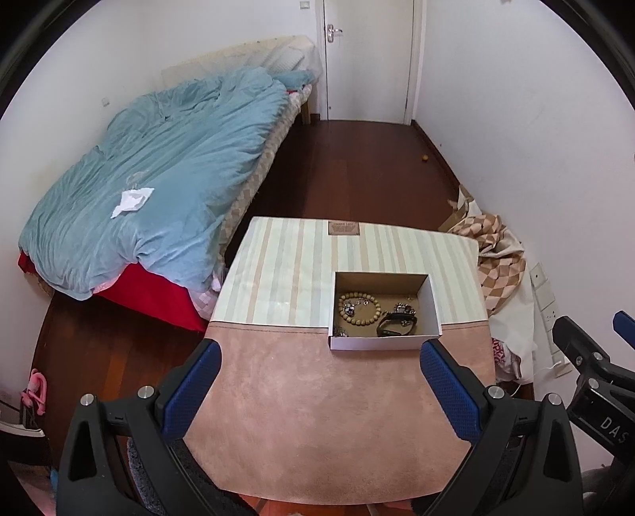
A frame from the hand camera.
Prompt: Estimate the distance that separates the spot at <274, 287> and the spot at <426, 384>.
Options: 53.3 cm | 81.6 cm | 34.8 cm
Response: 34.8 cm

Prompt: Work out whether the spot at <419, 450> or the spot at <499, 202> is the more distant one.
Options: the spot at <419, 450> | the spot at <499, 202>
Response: the spot at <499, 202>

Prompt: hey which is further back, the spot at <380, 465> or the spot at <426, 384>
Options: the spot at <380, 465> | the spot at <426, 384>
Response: the spot at <426, 384>

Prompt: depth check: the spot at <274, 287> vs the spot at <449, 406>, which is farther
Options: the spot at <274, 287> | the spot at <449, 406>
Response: the spot at <274, 287>

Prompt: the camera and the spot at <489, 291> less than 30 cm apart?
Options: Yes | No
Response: No

